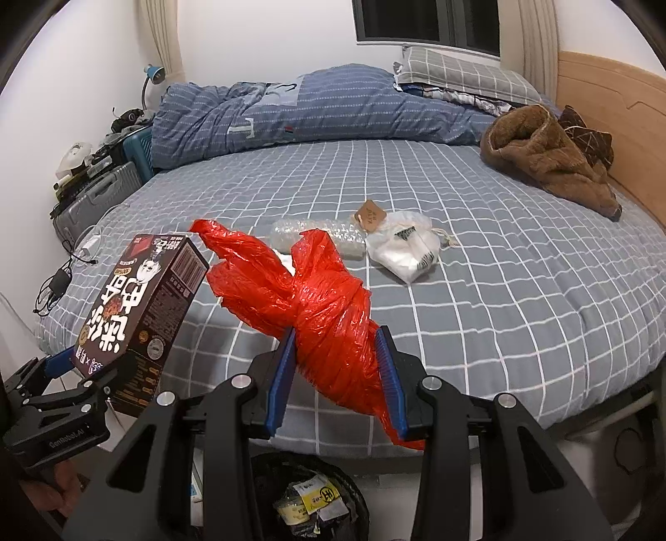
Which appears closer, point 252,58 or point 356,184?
point 356,184

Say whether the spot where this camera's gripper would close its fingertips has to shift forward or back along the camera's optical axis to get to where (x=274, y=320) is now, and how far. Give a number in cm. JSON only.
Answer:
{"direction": "back", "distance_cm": 1.9}

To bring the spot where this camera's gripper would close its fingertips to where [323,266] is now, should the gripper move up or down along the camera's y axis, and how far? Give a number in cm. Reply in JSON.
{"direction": "up", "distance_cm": 3.9}

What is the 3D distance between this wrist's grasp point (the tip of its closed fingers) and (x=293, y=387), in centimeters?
12.3

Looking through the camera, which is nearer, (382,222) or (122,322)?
(122,322)

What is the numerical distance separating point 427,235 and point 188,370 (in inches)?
13.09

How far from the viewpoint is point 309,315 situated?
0.11 meters

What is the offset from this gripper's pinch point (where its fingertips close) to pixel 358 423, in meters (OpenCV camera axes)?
(0.016, 0.099, 0.071)

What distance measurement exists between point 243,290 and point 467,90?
110.5 centimetres

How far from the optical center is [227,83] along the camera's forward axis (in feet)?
3.28

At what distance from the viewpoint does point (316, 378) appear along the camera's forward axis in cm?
10.6

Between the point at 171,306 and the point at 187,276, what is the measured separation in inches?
1.14

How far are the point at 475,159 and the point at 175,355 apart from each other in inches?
35.04

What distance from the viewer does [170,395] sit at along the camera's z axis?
0.06m

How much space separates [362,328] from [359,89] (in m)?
0.96

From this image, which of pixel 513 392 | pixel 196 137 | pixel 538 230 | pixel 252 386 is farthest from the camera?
pixel 196 137

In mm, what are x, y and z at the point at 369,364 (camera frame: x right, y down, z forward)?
(13, 40, 103)

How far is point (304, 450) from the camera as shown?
209 mm

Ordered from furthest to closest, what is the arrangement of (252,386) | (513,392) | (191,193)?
(191,193) > (513,392) > (252,386)

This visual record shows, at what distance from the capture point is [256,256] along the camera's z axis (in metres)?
0.12

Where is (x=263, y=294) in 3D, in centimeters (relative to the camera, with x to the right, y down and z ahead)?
(-3.4, 1.0, 11.1)

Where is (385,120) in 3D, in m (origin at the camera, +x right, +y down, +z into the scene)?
(0.166, -0.546, 0.803)

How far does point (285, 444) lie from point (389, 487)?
1.619ft

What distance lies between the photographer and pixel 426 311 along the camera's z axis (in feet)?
0.87

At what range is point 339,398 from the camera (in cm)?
10.7

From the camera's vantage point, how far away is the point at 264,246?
0.12 meters

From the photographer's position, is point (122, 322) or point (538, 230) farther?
point (538, 230)
